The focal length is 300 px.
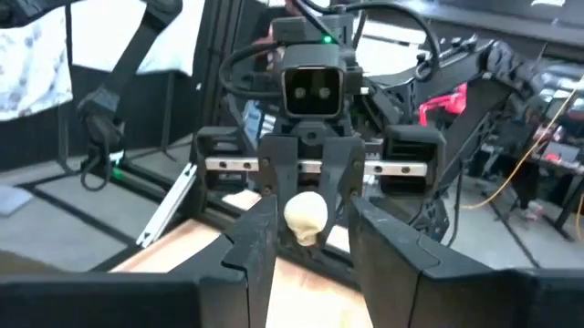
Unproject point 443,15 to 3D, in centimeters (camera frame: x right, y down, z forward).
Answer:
(164.5, -157.0, 312.2)

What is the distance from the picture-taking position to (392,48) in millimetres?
2944

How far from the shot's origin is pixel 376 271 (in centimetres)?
8.0

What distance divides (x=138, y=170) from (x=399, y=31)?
2956mm

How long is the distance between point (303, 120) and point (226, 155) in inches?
2.63

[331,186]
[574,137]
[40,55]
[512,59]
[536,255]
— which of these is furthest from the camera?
[574,137]

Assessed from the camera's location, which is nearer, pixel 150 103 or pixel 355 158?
pixel 355 158

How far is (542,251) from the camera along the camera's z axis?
9.025 feet

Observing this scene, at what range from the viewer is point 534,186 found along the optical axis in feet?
10.96

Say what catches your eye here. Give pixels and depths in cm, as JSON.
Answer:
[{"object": "skull", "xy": [306, 217], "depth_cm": 14.8}]

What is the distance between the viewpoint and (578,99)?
317.4 cm

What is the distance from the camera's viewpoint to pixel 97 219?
70.82 inches

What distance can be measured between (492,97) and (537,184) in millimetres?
3963

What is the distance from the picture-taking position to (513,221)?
10.816 ft

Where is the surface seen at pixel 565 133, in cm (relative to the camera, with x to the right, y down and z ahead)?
(303.5, -31.9, 322.5)

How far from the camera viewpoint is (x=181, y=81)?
3143mm

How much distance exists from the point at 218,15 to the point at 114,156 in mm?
367

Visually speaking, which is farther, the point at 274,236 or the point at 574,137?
the point at 574,137
